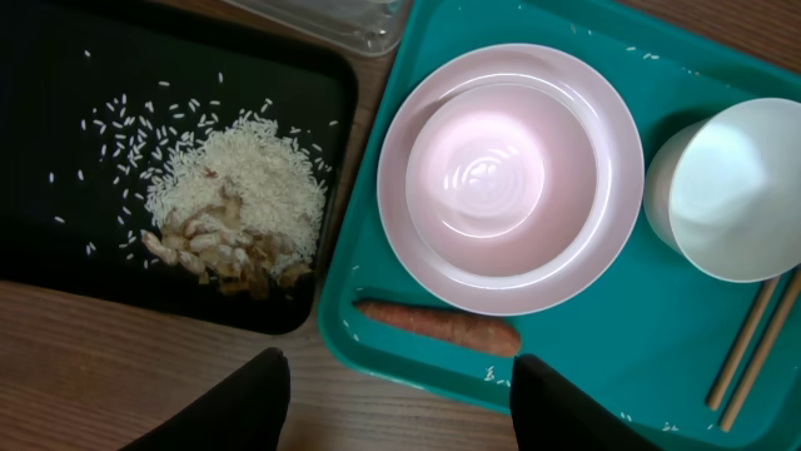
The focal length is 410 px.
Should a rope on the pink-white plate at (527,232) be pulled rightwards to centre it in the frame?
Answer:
no
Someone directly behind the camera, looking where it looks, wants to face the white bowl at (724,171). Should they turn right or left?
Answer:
right
